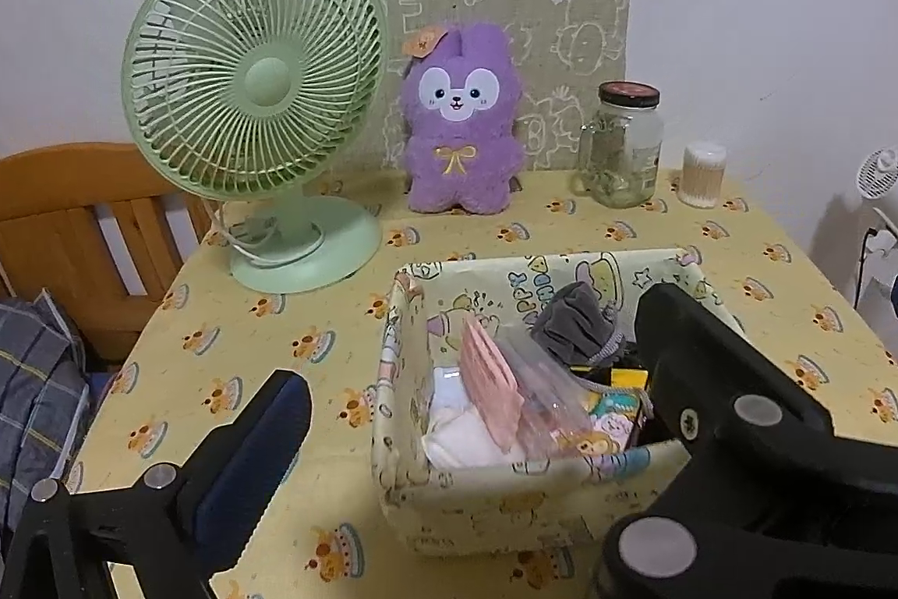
**Hey, how wide's the plush toy located at column 460, row 95 (cm)? No need to be exact. Tell me briefly.**
For the plush toy located at column 460, row 95, the width is 12 cm.

**How far does the desk fan located at column 252, row 74 lie from the point of view of this shot (cm)? No need to be exact. Tell me briefly.**
From the lens, the desk fan located at column 252, row 74 is about 28 cm away.

**From this vantage point, how far off is the cartoon-print cloth located at column 326, row 592 (cm)? No need to be exact. Tell me briefly.**
The cartoon-print cloth located at column 326, row 592 appears at a camera distance of 20 cm.

**What's the distance from my viewpoint to the plush toy located at column 460, row 95 (cm)? No need to be exact. Tell me briefly.**
The camera is separated from the plush toy located at column 460, row 95 by 51 cm.

